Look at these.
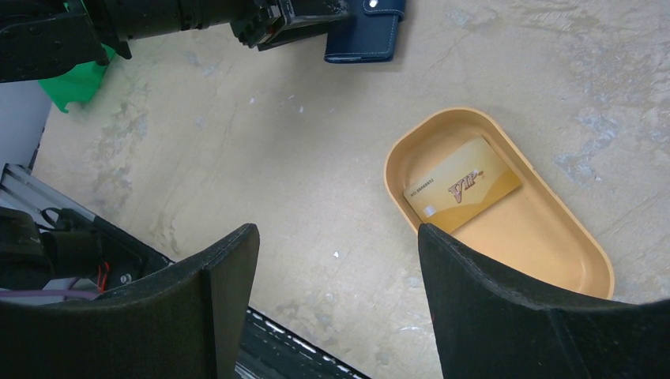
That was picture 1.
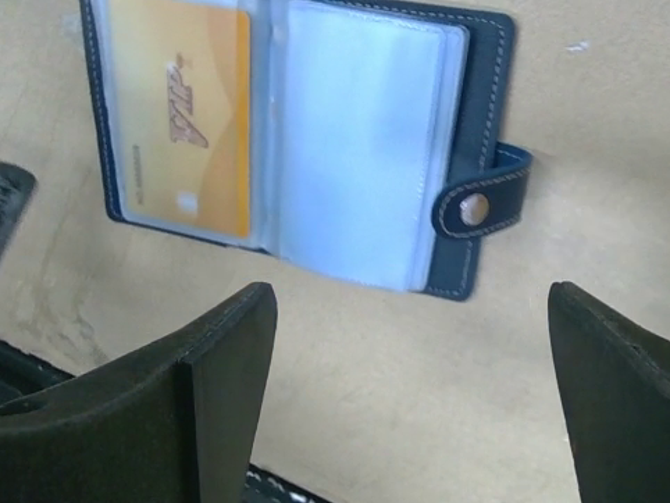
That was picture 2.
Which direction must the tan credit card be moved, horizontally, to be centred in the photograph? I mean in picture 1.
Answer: left
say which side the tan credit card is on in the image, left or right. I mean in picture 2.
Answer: left
